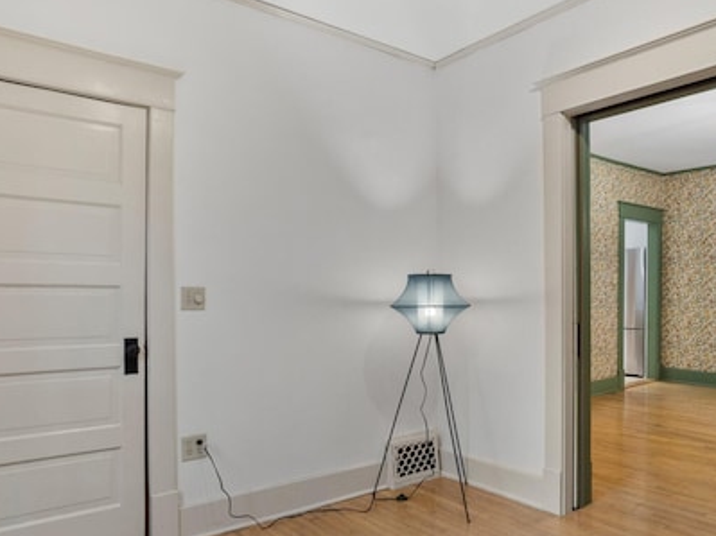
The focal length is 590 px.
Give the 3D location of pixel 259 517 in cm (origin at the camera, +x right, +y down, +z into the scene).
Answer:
(-49, 128, 304)

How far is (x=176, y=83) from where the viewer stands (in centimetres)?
293

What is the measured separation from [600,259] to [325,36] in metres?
4.28

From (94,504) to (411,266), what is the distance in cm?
207

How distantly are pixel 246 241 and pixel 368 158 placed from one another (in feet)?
3.04

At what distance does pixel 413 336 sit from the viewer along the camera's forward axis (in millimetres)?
3674

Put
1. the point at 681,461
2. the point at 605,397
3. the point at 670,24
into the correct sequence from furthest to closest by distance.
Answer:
the point at 605,397
the point at 681,461
the point at 670,24

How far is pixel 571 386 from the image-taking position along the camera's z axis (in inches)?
119

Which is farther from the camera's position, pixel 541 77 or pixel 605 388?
pixel 605 388

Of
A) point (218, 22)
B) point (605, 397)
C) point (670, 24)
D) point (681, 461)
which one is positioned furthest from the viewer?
point (605, 397)

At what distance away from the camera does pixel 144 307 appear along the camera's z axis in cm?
280

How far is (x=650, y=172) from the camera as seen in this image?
23.0 ft

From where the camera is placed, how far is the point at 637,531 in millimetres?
2701

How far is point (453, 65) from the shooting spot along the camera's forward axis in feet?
12.2

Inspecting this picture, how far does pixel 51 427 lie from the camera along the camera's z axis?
103 inches

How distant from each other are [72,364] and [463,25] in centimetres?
268

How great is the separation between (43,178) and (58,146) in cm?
15

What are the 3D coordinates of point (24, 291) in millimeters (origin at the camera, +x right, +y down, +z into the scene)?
(-1350, 101, 2582)

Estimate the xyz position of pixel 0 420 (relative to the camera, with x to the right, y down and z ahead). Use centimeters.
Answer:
(-142, 62, 253)

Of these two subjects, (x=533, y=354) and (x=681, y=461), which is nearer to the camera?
(x=533, y=354)

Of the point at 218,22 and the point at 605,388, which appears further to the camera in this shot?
the point at 605,388

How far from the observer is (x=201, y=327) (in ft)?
9.61

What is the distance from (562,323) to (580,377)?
334mm
